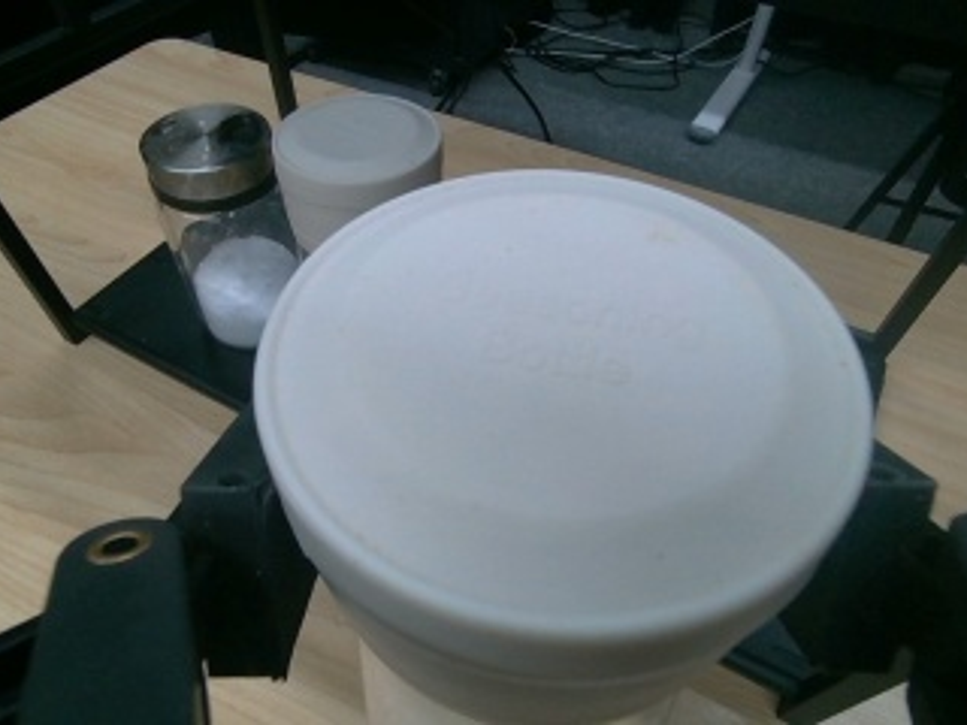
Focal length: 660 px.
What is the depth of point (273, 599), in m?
0.072
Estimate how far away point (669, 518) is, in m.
0.055
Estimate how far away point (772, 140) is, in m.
1.726
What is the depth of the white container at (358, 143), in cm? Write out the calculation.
True size ≈ 5.3 cm
Opposite edges: (283, 192), (426, 112)
Apparent size = √((426 - 283)² + (192 - 112)²) = 164 px
Distance from the camera = focal length · true size / apparent size = 660 · 5.3 / 164 = 21.3 cm
